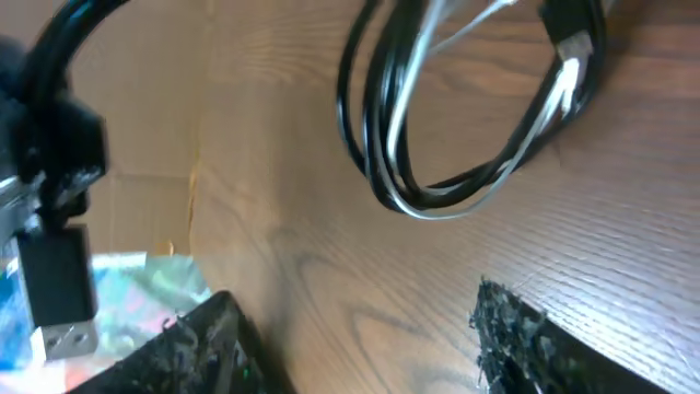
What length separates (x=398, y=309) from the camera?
297 mm

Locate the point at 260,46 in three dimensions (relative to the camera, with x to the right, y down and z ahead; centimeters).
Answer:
(-13.7, -23.7, 56.3)

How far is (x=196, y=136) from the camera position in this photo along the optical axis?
90.6 cm

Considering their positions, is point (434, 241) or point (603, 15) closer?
point (603, 15)

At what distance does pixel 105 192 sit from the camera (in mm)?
830

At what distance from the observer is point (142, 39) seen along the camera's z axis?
786mm

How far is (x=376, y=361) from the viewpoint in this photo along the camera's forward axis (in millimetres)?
319

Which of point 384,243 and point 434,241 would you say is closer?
point 434,241

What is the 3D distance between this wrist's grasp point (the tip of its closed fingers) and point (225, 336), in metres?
0.03

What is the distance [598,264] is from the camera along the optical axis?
0.587 ft

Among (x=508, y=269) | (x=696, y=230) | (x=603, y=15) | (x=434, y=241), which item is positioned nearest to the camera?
(x=696, y=230)

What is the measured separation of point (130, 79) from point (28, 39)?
174mm

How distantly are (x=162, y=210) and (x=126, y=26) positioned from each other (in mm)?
432

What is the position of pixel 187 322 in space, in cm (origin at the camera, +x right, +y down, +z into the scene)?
(-3.4, 2.7, 7.5)

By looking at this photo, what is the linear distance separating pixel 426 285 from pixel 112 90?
830 millimetres

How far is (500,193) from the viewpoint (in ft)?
0.73

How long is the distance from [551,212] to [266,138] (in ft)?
1.39

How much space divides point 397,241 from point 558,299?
130 mm

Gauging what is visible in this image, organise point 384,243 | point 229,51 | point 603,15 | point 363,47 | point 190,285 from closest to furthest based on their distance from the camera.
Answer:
1. point 603,15
2. point 384,243
3. point 363,47
4. point 229,51
5. point 190,285

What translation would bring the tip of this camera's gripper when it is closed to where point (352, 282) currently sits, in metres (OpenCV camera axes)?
(0.006, 0.051, 0.256)

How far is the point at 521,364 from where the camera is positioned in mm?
70

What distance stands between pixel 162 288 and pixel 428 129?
3.135ft

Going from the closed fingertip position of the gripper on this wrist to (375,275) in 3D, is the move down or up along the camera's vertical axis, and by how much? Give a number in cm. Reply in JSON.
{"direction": "down", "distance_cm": 3.7}

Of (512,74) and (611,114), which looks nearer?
(611,114)

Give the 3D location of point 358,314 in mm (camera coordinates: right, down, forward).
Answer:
(11, 114, 341)

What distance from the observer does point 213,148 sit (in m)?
0.77

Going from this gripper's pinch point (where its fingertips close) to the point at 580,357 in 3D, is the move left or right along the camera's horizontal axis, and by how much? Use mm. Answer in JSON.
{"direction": "right", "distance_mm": 40}
